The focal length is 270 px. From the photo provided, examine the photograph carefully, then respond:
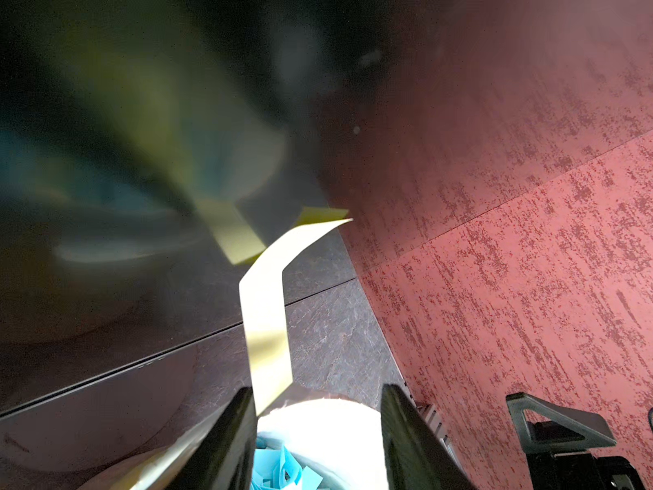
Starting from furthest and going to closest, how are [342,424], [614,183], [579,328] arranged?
[579,328] → [614,183] → [342,424]

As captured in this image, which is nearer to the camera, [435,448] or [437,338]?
[435,448]

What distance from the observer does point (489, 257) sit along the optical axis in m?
0.61

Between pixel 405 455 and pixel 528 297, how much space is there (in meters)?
0.64

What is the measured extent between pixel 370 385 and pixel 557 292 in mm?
414

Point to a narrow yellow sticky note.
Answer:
(266, 314)

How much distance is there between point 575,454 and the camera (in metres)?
0.24

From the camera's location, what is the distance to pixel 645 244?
1.544ft

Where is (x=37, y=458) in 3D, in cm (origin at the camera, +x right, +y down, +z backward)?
(-26.9, 18.6, -25.0)

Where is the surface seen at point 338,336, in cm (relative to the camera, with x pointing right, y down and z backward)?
(2.4, 18.6, -60.3)

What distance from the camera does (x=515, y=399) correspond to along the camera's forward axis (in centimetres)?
22.4

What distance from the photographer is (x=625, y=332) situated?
0.50 m

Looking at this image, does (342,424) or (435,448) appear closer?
(435,448)

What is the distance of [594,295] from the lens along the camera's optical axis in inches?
20.35

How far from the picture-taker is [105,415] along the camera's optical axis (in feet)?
0.96

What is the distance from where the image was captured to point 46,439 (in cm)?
25.8

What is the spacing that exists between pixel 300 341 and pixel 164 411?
0.25 metres

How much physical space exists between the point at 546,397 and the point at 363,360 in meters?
0.38
